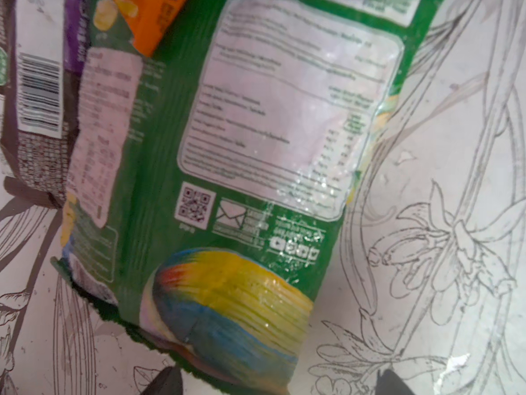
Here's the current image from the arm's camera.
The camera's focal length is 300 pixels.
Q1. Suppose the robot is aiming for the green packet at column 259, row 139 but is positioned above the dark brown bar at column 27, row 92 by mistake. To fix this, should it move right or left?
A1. Right

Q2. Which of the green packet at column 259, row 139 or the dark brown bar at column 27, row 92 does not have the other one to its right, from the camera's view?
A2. The green packet

